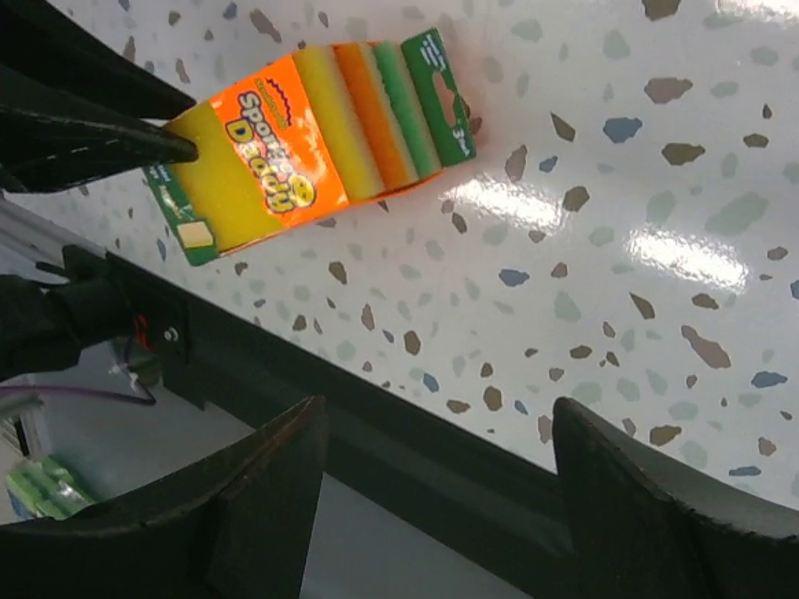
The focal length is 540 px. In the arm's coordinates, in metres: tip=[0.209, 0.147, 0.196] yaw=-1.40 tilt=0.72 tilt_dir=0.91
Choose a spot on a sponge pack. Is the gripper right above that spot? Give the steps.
Sponge pack: pixel (339, 127)
Where the gripper would land: (613, 265)
Offset right in the image ≈ -0.105 m
Offset up in the image ≈ 0.072 m
Image right, in the arm's axes = (cos(yaw), sin(yaw)) = (cos(-1.40), sin(-1.40)) = (0.170, -0.985)
Image up, in the arm's axes = (-sin(yaw), cos(yaw)) = (0.985, 0.170)
Move = offset right × image right + offset up × image up = -0.105 × (0.170, -0.985) + 0.072 × (0.985, 0.170) = (0.053, 0.116) m
Goal = tip + move = (0.209, 0.147) + (0.053, 0.116) = (0.262, 0.263) m
Length of the move = √(0.053² + 0.116²) = 0.128 m
Lined up (within 0.02 m)? 0.128 ≥ 0.02, so no
